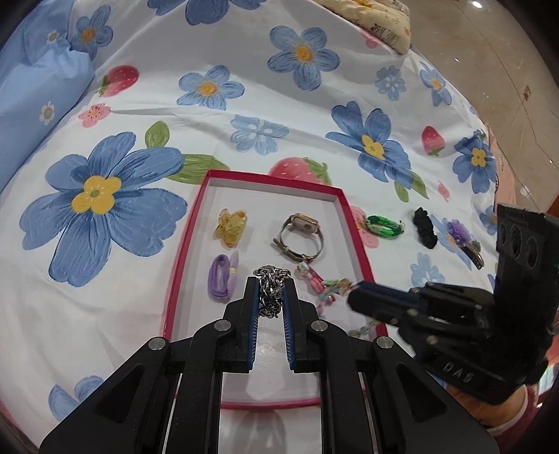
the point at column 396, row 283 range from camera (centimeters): 26.8
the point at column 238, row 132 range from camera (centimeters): 37.3
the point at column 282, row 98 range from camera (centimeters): 43.1
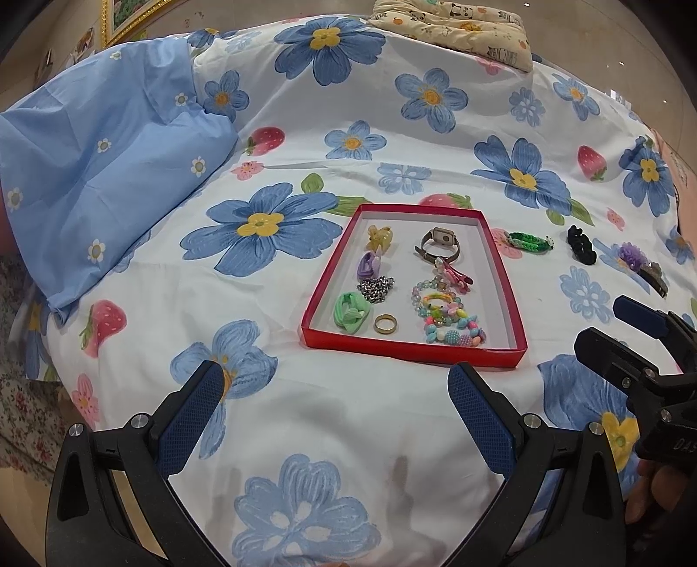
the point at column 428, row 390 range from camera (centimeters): 18.7
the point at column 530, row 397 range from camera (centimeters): 16.0
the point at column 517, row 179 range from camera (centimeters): 50.1
